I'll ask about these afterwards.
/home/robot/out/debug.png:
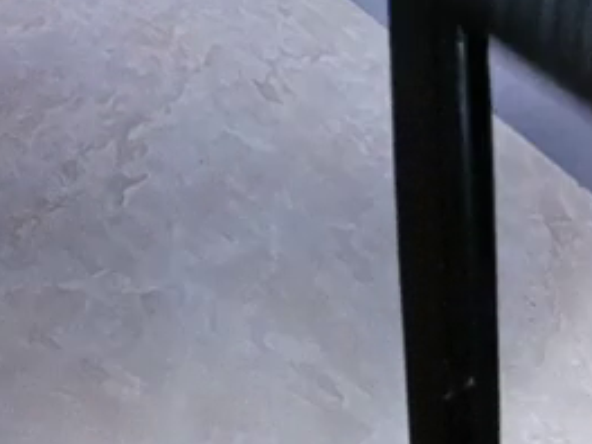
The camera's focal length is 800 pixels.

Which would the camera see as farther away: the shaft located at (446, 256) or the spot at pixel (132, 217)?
spot at pixel (132, 217)

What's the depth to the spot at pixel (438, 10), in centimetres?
6.1

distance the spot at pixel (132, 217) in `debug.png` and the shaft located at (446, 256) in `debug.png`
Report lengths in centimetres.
29.8

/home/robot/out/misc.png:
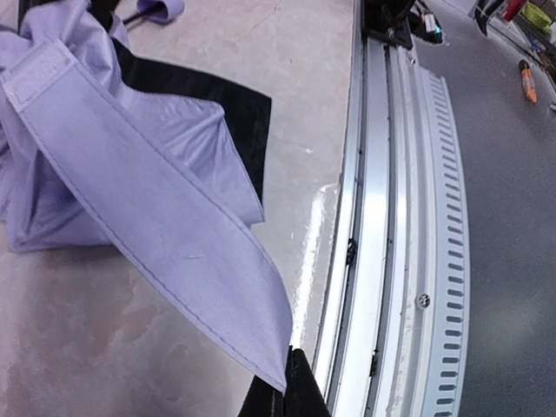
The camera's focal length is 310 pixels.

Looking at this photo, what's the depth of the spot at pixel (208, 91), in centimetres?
21.3

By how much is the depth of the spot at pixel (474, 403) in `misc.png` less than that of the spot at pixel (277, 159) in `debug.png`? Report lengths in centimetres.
25.8

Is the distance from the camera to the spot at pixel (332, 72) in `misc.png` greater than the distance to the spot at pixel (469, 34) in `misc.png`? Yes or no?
No.

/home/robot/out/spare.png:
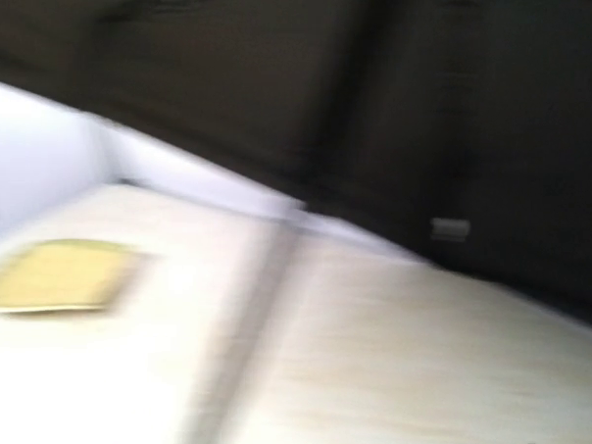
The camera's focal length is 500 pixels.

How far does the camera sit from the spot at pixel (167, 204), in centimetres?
83.5

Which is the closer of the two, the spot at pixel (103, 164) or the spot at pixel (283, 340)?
spot at pixel (283, 340)

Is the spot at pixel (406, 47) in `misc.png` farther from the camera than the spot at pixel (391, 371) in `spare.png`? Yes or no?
No.

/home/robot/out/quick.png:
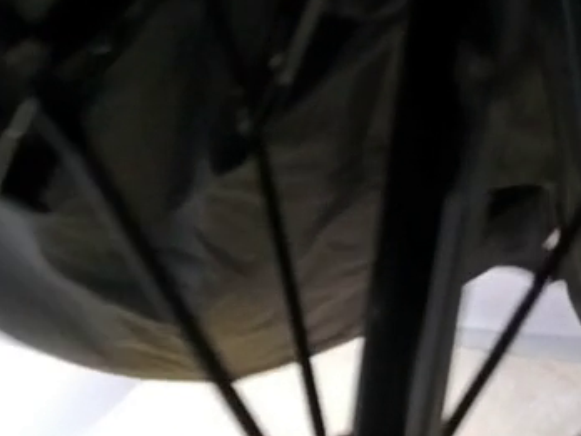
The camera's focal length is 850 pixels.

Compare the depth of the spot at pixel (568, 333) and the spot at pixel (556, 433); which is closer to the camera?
spot at pixel (556, 433)

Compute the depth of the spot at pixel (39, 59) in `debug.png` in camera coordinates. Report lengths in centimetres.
40.5

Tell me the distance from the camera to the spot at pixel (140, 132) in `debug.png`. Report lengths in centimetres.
39.8

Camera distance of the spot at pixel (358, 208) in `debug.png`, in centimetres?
42.7

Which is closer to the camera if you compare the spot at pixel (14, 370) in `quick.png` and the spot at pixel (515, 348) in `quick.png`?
spot at pixel (515, 348) in `quick.png`

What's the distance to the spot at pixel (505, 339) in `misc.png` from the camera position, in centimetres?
20.1

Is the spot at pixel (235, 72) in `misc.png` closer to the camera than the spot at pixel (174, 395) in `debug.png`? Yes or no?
Yes.

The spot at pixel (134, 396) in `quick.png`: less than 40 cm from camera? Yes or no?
No.

